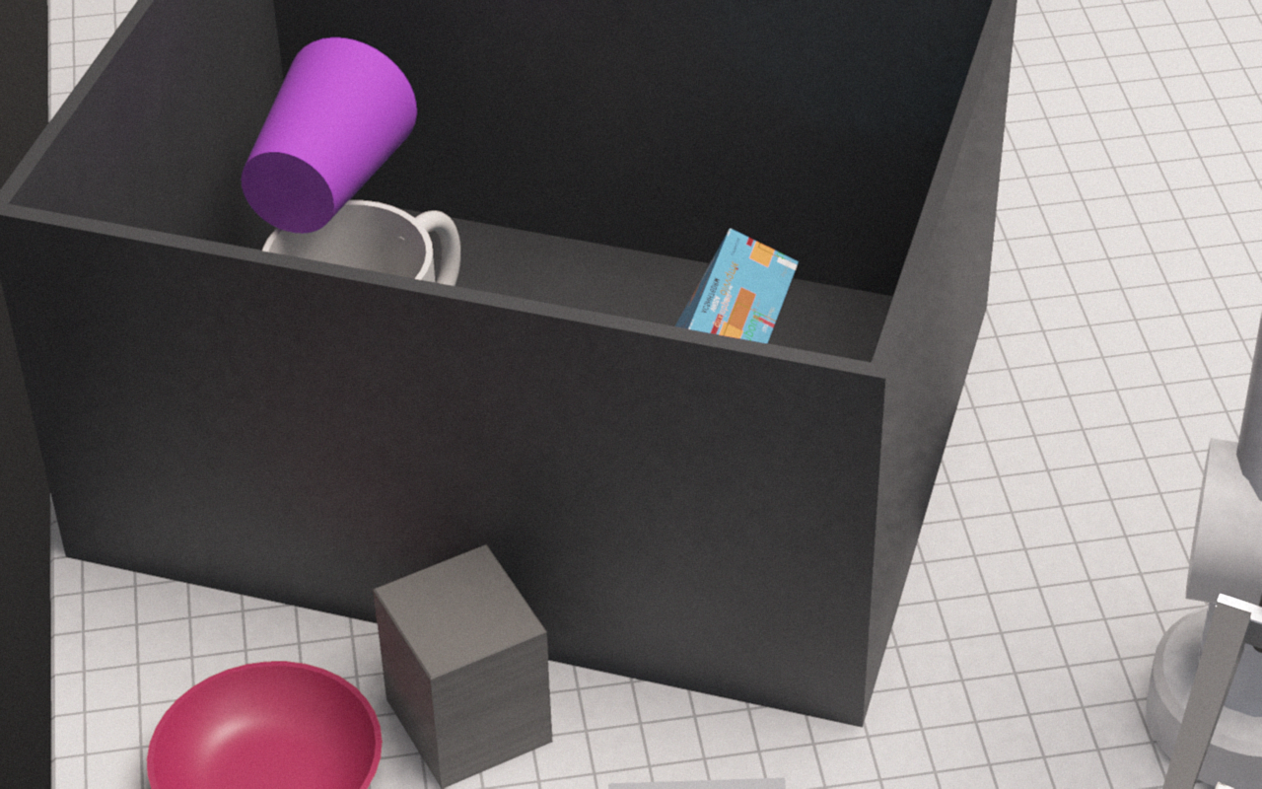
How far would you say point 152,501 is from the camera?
1.280m

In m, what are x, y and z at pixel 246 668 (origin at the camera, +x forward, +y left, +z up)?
(1.244, 0.176, -0.126)

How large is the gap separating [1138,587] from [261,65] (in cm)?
53.3

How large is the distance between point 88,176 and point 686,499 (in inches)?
12.71

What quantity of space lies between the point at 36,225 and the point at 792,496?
0.347 m

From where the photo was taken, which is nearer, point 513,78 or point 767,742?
point 767,742

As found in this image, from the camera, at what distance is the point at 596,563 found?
47.99 inches

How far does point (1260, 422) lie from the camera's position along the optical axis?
43.97 inches

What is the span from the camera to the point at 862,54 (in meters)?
1.352

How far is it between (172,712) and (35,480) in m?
1.197

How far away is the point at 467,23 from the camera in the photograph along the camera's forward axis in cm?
141.1

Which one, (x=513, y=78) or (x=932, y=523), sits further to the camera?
(x=513, y=78)

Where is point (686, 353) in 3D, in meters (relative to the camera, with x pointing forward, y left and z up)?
(1.114, -0.023, 0.017)

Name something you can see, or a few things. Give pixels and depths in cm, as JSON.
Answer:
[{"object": "cup", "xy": [326, 133], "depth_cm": 132.3}]

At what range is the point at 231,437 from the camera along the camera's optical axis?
123.2 cm

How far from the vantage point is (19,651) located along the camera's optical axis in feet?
7.333

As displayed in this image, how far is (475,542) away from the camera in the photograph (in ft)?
4.046

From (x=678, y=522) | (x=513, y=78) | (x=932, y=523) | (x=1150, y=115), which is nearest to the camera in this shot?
(x=678, y=522)
